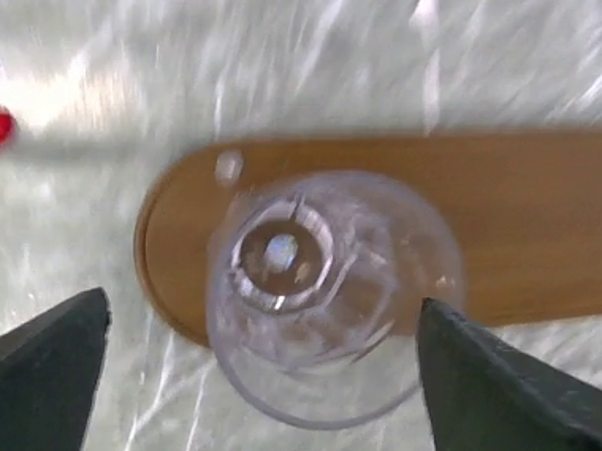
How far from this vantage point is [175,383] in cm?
30.6

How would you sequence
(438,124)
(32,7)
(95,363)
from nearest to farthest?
(95,363) < (32,7) < (438,124)

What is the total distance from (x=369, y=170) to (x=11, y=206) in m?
0.16

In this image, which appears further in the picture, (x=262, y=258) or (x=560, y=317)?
(x=560, y=317)

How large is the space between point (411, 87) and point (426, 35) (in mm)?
27

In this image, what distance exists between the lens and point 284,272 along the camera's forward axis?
0.28 m

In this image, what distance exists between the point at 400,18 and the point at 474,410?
0.804 ft

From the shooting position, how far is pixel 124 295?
0.964 ft

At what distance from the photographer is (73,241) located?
285 mm

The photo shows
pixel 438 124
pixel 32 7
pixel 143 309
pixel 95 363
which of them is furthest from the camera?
pixel 438 124

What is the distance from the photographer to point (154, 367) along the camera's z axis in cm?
30.3

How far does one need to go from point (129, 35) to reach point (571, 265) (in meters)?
0.24

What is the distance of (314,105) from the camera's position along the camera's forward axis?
304 mm

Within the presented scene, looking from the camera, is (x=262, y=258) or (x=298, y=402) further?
(x=298, y=402)

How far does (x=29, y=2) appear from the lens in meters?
0.27

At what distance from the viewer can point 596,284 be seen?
32.7 centimetres

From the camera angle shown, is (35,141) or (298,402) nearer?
(35,141)

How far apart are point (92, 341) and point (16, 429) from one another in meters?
0.04

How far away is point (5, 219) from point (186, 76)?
10.5 centimetres

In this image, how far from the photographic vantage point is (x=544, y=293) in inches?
12.60

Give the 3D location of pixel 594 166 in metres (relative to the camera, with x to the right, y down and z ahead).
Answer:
(0.148, -0.029, 0.315)

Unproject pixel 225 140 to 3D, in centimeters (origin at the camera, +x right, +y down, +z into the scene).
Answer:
(-3.3, -3.7, 26.8)

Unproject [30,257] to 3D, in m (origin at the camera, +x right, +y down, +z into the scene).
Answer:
(-0.124, 0.015, 0.281)
